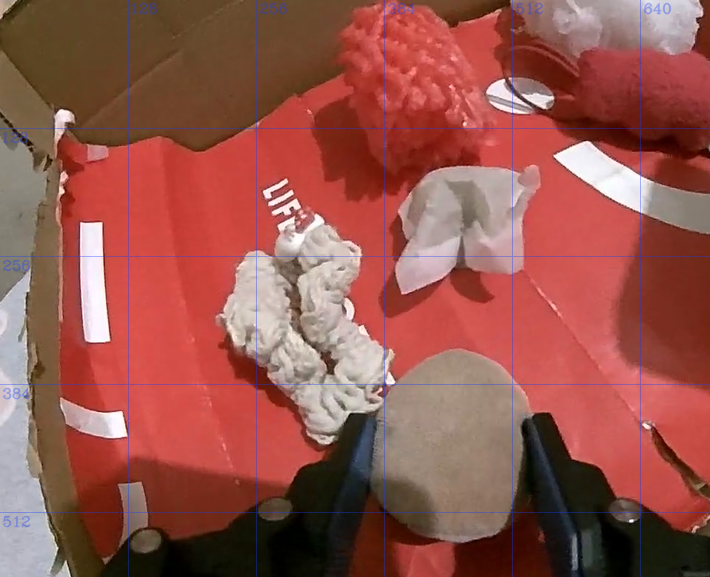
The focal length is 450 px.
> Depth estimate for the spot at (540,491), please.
Around 8.6 cm.
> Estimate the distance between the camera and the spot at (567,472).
Depth: 8.1 cm.
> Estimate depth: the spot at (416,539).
I'd say 11.3 cm.
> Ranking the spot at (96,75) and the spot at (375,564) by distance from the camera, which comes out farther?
the spot at (96,75)
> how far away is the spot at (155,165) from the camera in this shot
It's about 19.9 cm away.
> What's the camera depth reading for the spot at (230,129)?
22.9 cm or so.
